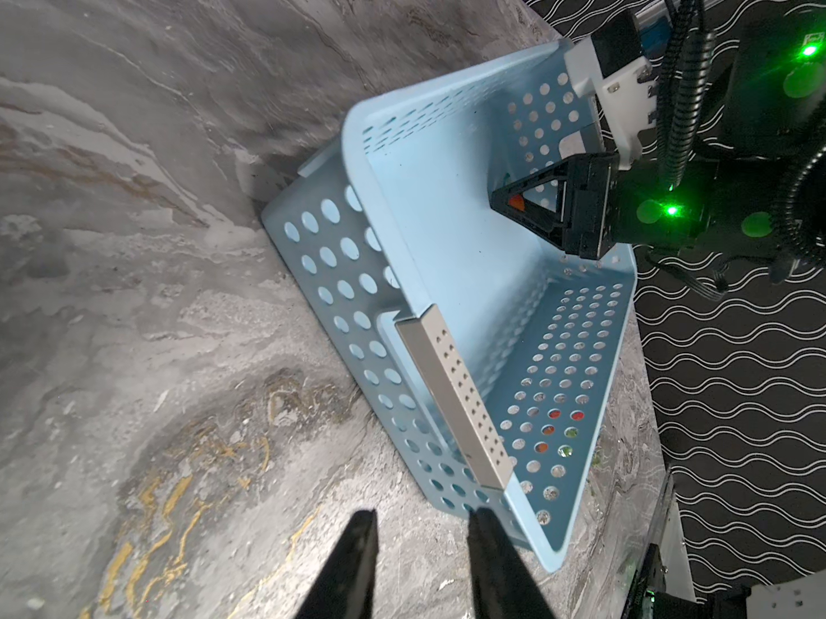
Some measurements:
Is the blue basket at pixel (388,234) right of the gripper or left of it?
For the blue basket at pixel (388,234), it's left.
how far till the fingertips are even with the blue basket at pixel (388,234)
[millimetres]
Roughly 59 millimetres ahead of the tips.
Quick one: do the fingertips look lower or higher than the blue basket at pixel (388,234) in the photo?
In the photo, the fingertips appear lower than the blue basket at pixel (388,234).
